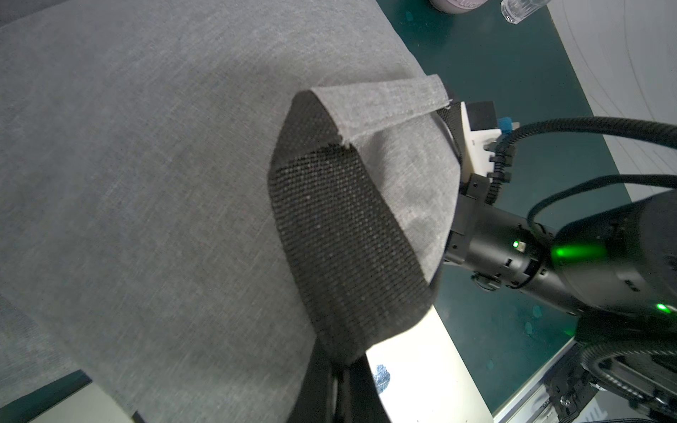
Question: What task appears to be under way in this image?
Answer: Two robot grippers appear to be handling a piece of grey fabric, possibly to fold or arrange it.

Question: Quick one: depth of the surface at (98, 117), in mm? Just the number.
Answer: 101

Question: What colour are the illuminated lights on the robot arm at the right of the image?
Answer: The illuminated lights are green.

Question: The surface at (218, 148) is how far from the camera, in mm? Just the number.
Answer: 99

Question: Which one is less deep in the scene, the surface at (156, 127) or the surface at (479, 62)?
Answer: surface at (156, 127)

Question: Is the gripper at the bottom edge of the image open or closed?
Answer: It appears closed.

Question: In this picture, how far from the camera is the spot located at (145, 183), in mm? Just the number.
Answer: 96

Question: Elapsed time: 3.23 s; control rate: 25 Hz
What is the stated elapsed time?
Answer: 3.23 s

